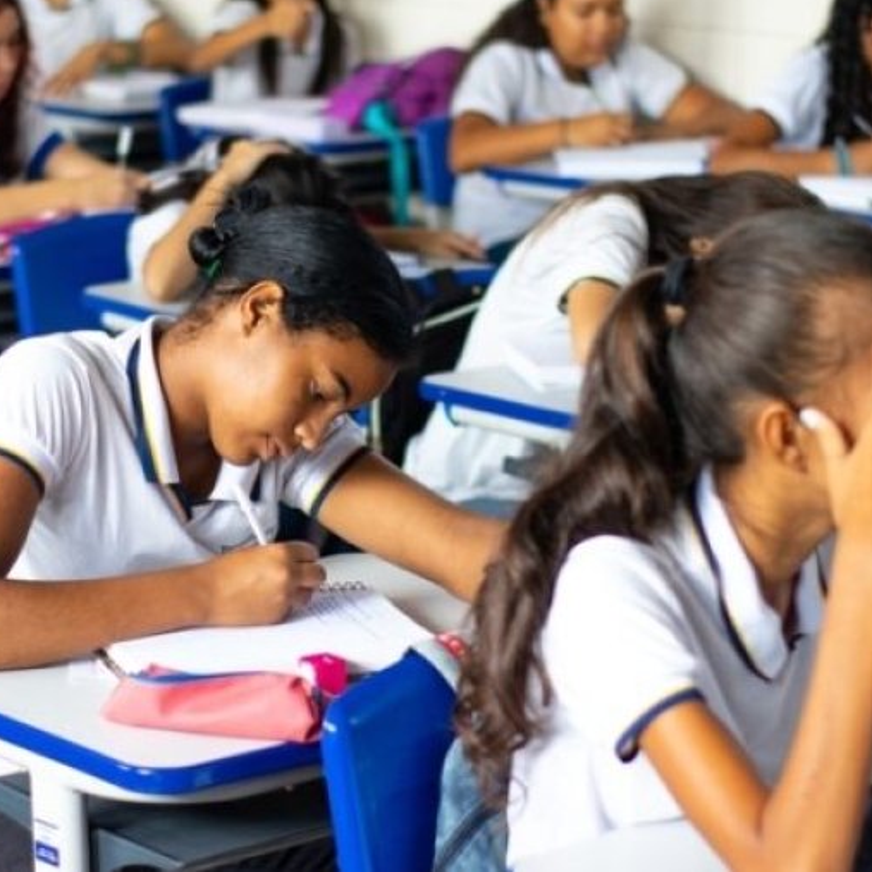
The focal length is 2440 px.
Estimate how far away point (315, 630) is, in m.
2.111
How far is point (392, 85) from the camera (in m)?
6.004
